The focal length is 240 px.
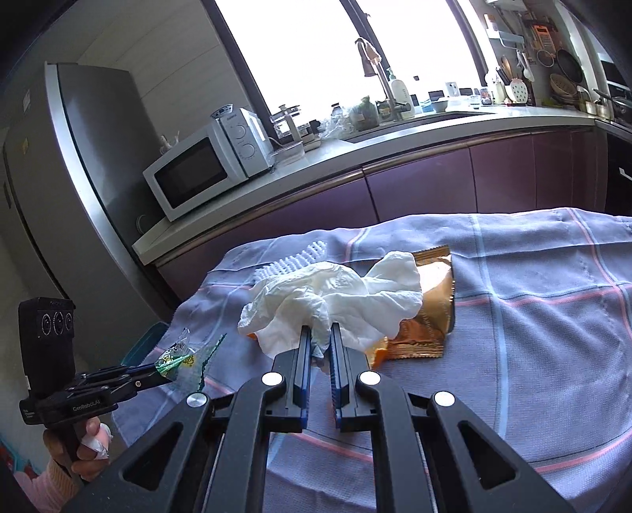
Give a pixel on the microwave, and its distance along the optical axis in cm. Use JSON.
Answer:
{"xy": [205, 170], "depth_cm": 71.4}

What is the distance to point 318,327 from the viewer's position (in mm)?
111

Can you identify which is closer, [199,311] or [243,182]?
[199,311]

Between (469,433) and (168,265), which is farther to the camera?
(168,265)

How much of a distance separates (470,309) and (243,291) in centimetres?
29.1

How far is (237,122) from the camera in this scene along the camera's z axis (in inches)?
25.48

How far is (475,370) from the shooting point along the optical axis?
14.4 cm

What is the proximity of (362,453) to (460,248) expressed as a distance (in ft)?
0.754

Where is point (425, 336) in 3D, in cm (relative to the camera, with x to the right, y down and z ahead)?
(8.7, 5.1, 17.8)

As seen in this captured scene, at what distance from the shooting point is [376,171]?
57.4 cm

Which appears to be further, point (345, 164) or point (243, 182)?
point (243, 182)

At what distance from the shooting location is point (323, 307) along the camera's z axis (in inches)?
4.56

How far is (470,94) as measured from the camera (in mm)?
861

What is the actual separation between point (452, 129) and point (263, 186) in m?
0.540

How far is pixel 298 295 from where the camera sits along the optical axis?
0.121m

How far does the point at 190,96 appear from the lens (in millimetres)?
813

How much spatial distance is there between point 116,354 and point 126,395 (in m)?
1.075

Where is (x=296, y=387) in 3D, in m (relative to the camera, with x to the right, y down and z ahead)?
(-0.007, 0.038, 0.075)
